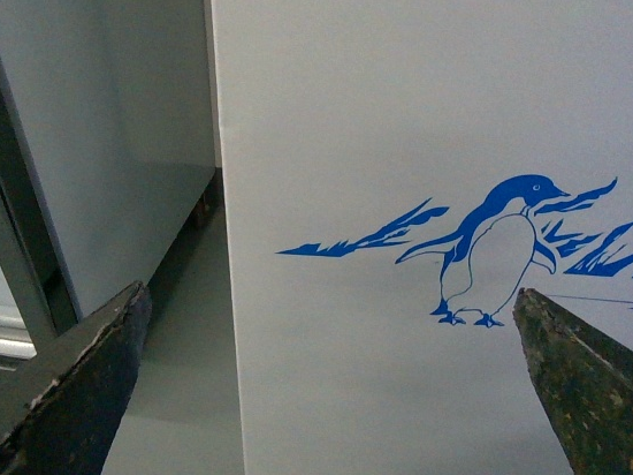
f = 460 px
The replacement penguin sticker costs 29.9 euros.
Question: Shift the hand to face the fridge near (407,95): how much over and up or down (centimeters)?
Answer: Right 5.0 cm, up 0.2 cm

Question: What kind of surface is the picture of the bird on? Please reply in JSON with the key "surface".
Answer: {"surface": "a smooth, plain white panel"}

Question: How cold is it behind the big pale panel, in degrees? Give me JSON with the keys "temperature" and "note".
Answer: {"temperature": null, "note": "The photo can't show how cold it is."}

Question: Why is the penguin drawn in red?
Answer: It's not red; it's blue.

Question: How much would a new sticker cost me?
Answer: 29.9 euros

